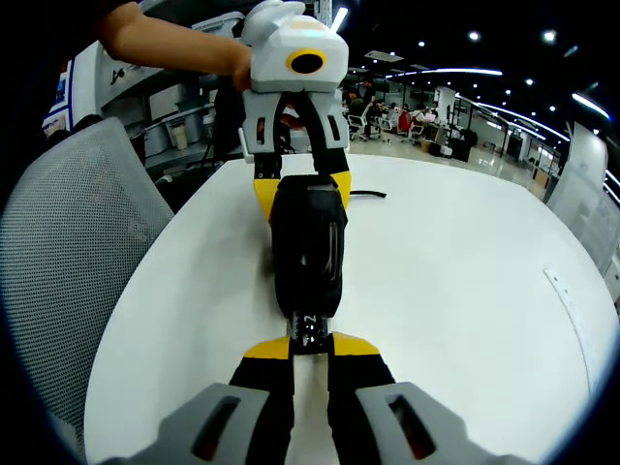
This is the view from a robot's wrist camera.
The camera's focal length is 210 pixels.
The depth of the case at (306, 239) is 11.3 centimeters.
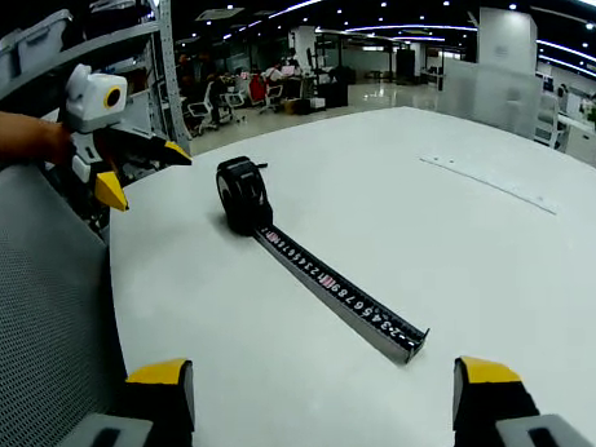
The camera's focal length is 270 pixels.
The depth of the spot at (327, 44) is 518.1 centimeters.
